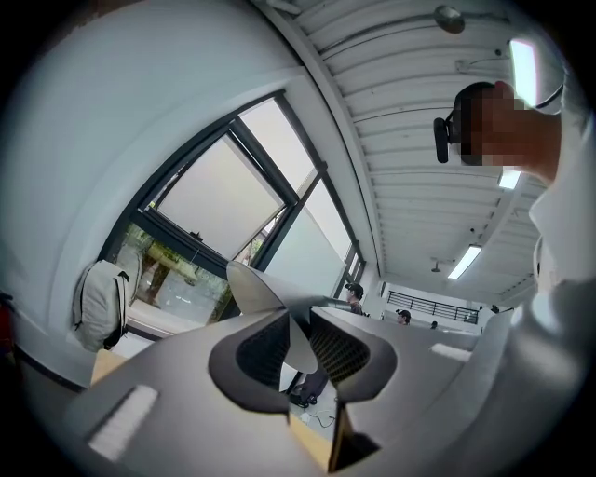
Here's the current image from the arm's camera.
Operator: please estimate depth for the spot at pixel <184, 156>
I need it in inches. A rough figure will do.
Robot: ~24 in
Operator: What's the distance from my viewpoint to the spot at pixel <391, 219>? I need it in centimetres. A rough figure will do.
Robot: ~215 cm
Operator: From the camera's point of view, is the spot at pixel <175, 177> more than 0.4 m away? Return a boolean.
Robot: true
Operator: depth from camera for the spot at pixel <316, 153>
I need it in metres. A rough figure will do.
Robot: ~1.46 m
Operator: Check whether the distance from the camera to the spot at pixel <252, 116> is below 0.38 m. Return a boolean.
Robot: false
